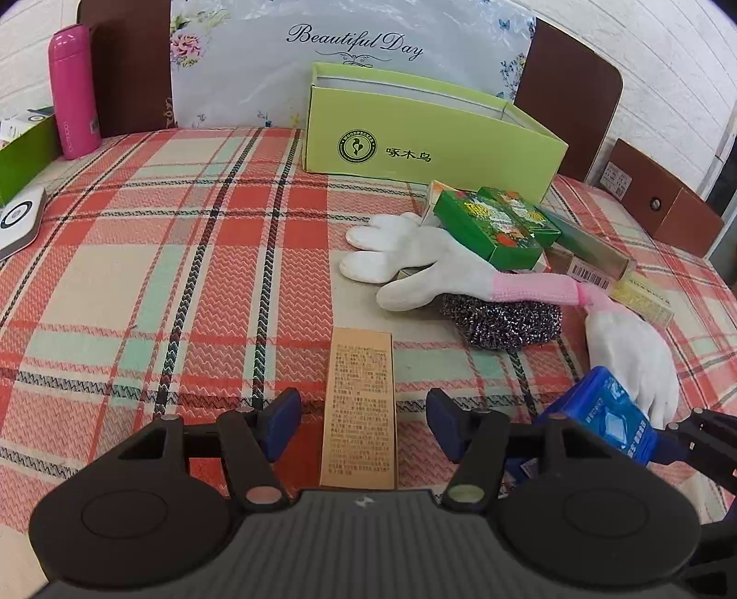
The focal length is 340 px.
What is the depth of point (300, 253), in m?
0.236
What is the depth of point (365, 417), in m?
0.135
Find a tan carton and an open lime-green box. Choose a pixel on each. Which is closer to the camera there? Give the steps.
Tan carton: at (360, 406), depth ≈ 13.7 cm
Open lime-green box: at (429, 134), depth ≈ 28.8 cm
Compare the depths: 13.7 < 28.8
Answer: tan carton
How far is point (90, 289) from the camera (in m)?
0.179
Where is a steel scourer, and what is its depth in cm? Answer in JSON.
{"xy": [502, 318], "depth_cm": 18.3}
